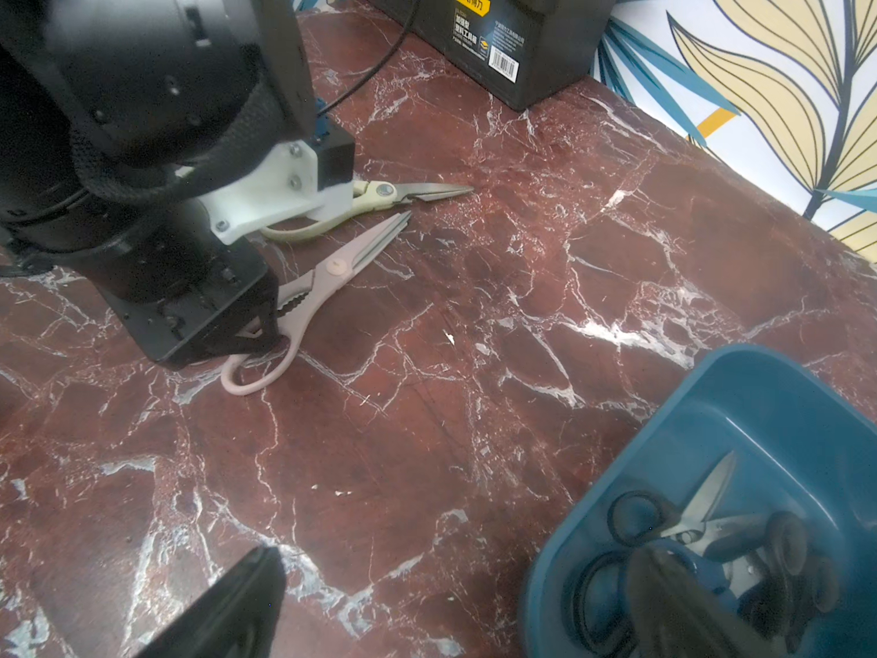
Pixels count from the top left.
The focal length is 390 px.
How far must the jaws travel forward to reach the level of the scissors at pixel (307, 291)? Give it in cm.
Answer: 22.6 cm.
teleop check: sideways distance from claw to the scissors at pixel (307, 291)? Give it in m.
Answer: Left 0.117 m.
